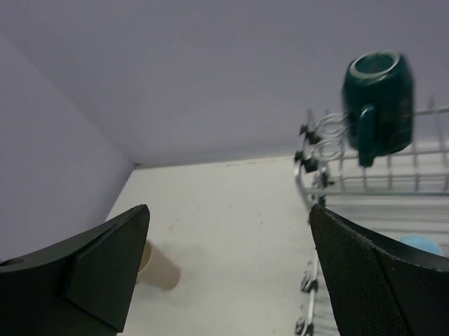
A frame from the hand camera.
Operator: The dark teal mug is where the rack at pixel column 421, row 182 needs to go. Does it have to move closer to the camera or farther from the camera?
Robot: Closer
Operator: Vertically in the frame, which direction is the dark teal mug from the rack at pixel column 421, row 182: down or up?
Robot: Up
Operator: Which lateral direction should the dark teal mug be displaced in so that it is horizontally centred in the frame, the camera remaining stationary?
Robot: Left
